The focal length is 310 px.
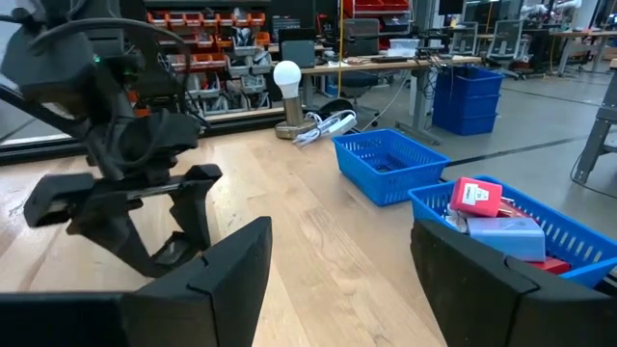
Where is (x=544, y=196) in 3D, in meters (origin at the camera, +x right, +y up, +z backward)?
(1.508, -0.135, -1.983)

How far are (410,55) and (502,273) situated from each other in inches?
117.77

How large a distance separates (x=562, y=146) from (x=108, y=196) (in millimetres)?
3402

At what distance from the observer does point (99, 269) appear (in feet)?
1.08

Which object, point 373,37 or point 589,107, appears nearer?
point 373,37

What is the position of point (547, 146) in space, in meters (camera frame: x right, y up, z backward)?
(2.094, 0.257, -2.719)

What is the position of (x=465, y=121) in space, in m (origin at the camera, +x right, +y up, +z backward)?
(1.461, 0.500, -2.910)

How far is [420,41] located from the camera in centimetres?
286.1

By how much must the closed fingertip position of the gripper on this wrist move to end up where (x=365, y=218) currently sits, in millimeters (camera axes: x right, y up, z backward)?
(63, -38, -296)

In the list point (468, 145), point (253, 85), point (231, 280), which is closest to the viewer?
point (231, 280)

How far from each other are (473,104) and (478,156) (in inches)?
22.83

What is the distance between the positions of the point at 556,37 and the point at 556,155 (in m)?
3.01

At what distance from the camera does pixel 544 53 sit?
4.55 metres

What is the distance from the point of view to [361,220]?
0.40 m

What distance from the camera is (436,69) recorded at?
2.87 m

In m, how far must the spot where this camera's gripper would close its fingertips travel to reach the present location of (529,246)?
0.23

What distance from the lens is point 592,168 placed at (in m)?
2.06

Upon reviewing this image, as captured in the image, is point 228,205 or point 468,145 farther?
point 468,145

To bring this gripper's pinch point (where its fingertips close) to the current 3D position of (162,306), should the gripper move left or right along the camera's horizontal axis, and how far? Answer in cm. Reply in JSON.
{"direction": "left", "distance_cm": 3.1}

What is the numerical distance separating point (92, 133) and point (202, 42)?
2085 millimetres

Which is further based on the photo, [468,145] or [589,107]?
[589,107]

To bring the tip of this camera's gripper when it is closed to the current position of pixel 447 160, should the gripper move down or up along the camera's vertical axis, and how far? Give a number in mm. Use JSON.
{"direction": "up", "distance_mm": 38}

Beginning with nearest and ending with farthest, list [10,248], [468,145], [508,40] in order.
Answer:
1. [10,248]
2. [468,145]
3. [508,40]

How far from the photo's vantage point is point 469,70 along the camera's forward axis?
291.8 centimetres

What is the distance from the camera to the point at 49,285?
310 millimetres

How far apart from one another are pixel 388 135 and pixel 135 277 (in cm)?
43.1

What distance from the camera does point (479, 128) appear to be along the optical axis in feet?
9.83
